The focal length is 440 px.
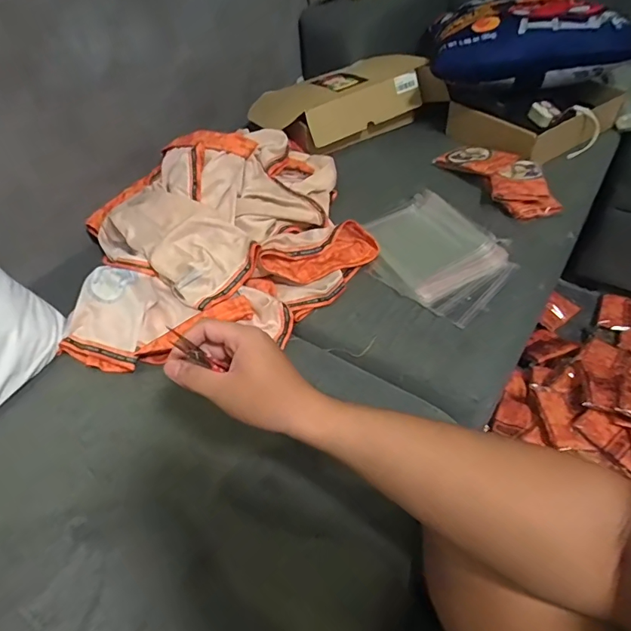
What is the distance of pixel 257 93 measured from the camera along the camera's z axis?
1.038 m

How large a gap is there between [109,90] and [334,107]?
0.421 meters

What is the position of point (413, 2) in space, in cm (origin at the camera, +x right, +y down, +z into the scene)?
(25.5, -80.9, 114.6)

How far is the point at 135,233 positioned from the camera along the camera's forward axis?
0.703m

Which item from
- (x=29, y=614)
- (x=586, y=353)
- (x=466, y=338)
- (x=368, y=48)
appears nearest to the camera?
(x=29, y=614)

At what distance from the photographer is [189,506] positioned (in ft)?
1.531

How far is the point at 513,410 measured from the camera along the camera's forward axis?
832 millimetres

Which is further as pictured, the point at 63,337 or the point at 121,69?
the point at 121,69

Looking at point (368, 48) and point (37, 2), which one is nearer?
point (37, 2)

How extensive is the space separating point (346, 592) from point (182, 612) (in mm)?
152

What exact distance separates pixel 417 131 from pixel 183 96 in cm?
51.3

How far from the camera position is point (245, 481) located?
1.582ft

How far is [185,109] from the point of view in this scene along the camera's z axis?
86.8 cm

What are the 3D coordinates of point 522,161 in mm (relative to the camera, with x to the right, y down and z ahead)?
(370, -276, 791)

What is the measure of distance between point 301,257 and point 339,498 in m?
0.348

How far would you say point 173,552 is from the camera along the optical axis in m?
0.441

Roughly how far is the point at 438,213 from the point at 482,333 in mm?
240

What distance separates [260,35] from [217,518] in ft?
3.407

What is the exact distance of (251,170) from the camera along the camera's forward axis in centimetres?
74.0

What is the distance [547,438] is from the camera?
0.761m

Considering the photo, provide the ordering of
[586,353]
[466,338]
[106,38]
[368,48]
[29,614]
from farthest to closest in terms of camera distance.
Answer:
[368,48], [586,353], [106,38], [466,338], [29,614]

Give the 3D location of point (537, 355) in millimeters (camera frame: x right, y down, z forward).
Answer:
(477, 85, 955)

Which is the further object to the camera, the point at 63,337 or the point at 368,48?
the point at 368,48
